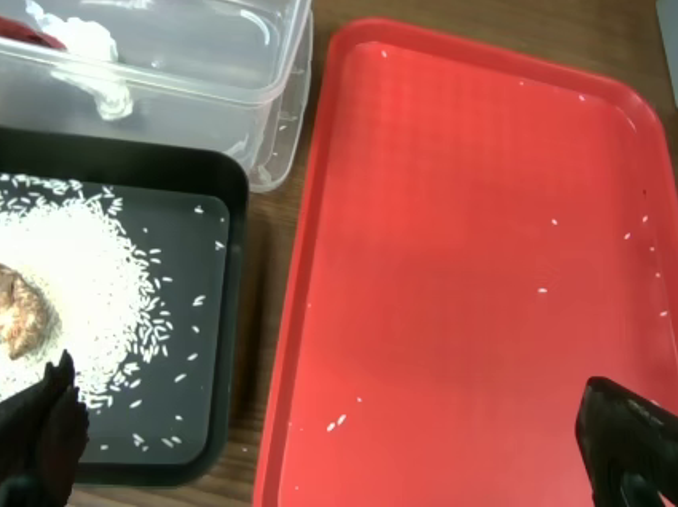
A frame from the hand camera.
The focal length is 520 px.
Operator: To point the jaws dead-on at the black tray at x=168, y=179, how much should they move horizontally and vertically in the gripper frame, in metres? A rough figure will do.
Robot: 0.10 to the left / 0.05 down
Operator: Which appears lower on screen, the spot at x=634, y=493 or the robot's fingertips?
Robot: the spot at x=634, y=493
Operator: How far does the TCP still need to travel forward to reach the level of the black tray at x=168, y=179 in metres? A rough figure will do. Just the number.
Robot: 0.24
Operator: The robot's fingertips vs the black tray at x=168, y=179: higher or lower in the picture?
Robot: lower
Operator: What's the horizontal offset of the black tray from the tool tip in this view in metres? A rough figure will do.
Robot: 0.10 to the left
